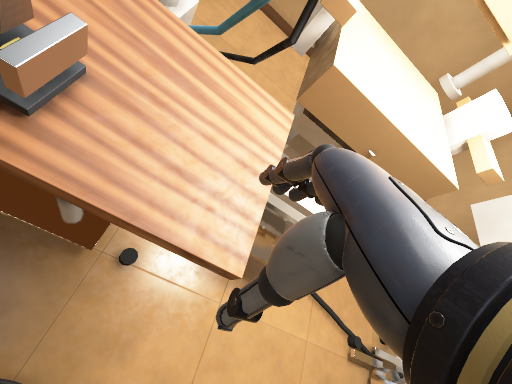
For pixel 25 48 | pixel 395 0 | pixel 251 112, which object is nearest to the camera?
pixel 25 48

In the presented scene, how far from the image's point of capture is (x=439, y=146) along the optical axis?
0.952 m

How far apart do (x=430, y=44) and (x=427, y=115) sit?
6.292 ft

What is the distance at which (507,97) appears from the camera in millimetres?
2452

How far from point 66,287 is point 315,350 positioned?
1.320 meters

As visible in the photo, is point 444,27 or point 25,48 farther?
point 444,27

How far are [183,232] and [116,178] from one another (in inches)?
5.69

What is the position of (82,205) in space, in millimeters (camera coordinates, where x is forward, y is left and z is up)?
(391, 280, -22)

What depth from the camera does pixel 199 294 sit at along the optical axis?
3.886ft

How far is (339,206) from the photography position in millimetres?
99

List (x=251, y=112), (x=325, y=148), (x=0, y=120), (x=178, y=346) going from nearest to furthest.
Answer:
1. (x=325, y=148)
2. (x=0, y=120)
3. (x=251, y=112)
4. (x=178, y=346)

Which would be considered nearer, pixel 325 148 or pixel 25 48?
pixel 325 148

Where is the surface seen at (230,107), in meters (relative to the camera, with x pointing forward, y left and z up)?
(0.612, 0.064, 0.214)

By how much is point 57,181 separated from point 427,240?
1.487 ft

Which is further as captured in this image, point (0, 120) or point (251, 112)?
point (251, 112)

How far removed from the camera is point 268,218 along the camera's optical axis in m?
1.196

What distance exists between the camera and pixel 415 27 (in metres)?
2.224

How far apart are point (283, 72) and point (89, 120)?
2.191 m

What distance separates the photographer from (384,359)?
1621mm

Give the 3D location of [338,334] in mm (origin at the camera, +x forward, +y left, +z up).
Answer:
(1565, -533, -921)

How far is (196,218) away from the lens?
1.510 feet

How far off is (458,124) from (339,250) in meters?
1.367

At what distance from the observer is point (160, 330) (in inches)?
41.18
